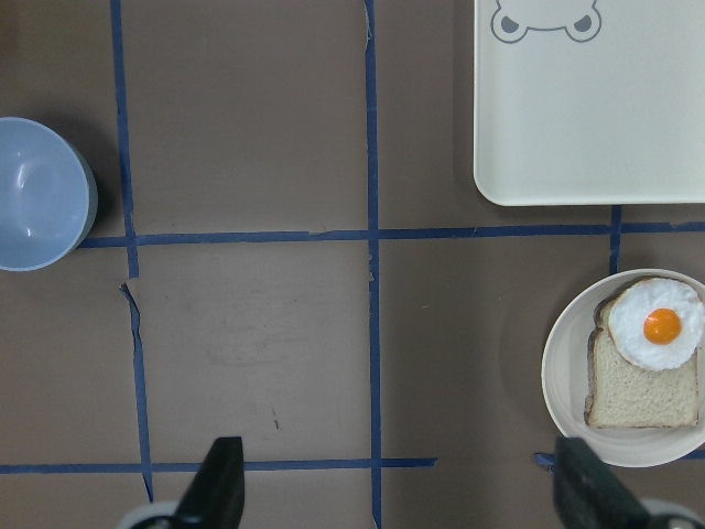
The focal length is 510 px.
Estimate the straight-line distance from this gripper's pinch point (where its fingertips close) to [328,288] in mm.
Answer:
355

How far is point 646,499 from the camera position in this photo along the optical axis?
53.5 centimetres

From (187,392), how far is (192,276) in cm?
12.1

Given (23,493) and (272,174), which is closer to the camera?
(272,174)

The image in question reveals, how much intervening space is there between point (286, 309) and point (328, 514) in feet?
0.73

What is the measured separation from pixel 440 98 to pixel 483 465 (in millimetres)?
374

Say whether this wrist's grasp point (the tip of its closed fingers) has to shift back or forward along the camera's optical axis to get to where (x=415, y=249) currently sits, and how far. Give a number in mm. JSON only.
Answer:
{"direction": "forward", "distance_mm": 347}

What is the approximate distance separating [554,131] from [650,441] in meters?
0.33

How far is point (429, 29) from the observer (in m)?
0.48

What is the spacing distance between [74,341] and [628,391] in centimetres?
55.6

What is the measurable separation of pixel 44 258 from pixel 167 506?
28.0cm

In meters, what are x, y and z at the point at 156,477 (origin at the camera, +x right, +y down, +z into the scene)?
(-0.207, 0.220, 0.533)

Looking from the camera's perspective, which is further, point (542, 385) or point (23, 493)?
point (23, 493)

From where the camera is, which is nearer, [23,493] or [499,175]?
[499,175]

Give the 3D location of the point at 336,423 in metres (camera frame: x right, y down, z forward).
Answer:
(-0.020, 0.162, 0.526)

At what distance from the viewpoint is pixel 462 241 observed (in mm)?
506

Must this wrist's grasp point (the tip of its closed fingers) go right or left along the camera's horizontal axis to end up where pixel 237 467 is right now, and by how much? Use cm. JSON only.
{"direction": "left", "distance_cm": 4.5}

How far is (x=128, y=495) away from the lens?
1.754ft

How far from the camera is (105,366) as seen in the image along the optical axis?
0.52 meters

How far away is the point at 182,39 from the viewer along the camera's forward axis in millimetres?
486

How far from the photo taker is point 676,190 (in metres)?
0.50

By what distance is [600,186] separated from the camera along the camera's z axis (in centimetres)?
49.7

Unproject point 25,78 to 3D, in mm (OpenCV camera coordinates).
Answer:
(-318, -181, 490)

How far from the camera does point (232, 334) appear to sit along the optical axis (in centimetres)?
51.6

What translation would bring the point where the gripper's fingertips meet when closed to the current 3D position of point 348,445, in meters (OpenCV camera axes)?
(-0.020, 0.128, 0.368)
